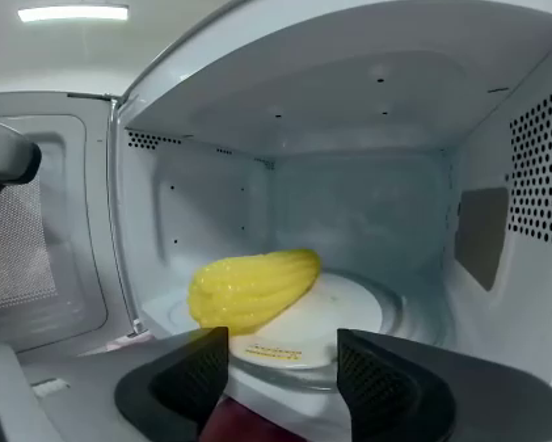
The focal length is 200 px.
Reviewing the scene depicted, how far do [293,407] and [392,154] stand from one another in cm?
30.5

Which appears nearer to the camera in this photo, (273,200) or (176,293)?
(176,293)

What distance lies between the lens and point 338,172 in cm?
30.2

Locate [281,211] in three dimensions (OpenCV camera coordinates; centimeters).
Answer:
(1.0, -1.7, 36.4)

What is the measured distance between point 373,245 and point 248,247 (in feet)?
0.661

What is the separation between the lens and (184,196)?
0.710 ft

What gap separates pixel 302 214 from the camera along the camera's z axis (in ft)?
1.154

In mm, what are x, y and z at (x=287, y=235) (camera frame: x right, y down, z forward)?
(22, 27, 369)

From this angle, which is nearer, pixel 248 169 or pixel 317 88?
pixel 317 88

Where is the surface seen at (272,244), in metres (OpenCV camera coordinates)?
(-0.007, 0.044, 0.367)

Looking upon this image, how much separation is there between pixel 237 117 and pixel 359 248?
0.848 ft

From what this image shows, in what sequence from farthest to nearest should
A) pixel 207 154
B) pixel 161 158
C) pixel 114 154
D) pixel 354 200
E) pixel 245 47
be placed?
pixel 354 200
pixel 207 154
pixel 161 158
pixel 114 154
pixel 245 47

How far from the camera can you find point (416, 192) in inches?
9.58

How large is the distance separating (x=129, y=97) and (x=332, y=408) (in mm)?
267

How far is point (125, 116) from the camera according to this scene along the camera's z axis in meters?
0.142

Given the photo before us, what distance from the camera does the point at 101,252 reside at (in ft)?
0.471

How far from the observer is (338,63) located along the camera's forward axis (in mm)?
84

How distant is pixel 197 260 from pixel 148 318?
0.088 meters

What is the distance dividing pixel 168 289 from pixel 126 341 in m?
0.072

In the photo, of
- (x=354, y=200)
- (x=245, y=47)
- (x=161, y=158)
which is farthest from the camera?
(x=354, y=200)

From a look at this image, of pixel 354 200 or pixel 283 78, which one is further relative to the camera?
pixel 354 200

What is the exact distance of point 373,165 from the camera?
0.891 ft

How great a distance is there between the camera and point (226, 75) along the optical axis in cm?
9.6
